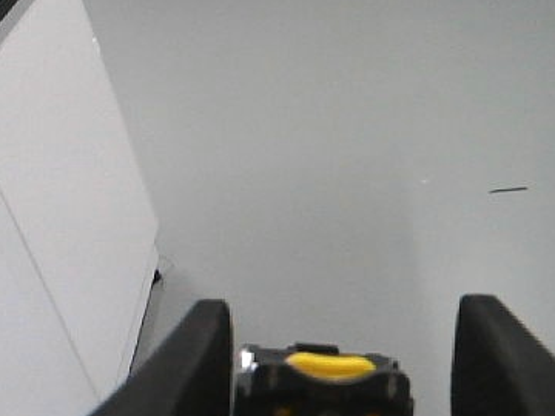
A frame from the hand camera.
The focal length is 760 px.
- how far away is point 435,124 from the camera in this shot
I need it in metres. No need to be exact. Leave out the unit.
= 2.0
- what depth is point 227,65 at
I need it in metres. No need to be exact. Leave out the unit.
= 2.5
- Checking: how far is point 96,139 from point 435,124? I need it in metres. No need to be exact. Leave out the unit.
= 1.0
